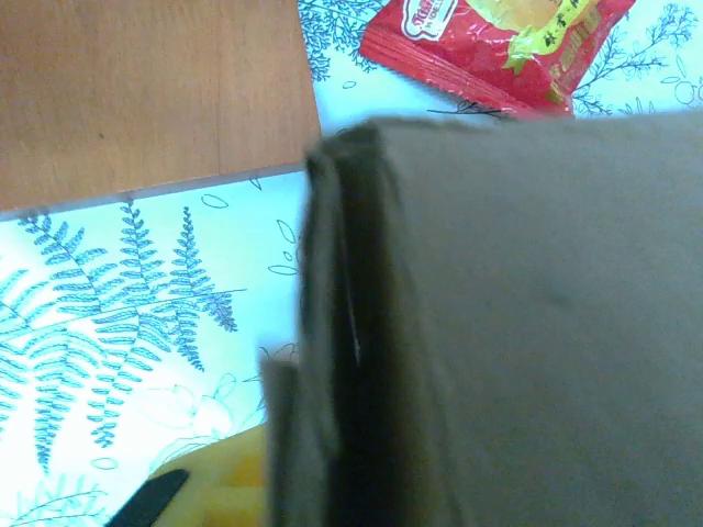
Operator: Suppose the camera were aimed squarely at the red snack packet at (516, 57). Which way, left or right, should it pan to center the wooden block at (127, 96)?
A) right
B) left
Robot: B
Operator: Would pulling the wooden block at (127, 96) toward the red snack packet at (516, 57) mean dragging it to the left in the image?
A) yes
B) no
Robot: B
